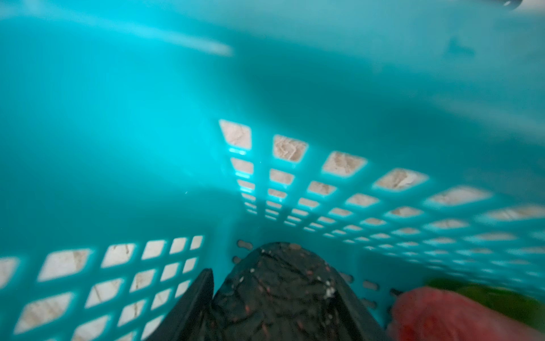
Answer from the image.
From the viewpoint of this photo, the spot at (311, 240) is 0.113 m away.
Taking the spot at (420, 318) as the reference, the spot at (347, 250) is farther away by 0.030 m.
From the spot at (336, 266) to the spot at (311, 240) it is 0.019 m.
